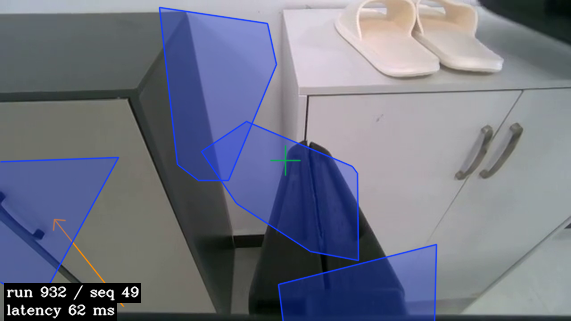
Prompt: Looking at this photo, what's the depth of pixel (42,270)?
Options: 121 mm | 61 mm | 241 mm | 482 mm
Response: 482 mm

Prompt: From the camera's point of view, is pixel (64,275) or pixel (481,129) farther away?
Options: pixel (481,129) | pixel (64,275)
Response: pixel (64,275)

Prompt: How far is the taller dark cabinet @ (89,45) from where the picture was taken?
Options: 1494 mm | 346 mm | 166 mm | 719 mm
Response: 346 mm

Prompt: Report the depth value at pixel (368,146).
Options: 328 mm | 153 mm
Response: 328 mm

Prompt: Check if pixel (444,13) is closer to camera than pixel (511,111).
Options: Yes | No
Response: No

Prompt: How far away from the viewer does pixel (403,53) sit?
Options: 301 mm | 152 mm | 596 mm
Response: 301 mm

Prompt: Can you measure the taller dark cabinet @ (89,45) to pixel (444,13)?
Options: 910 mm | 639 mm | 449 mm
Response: 449 mm

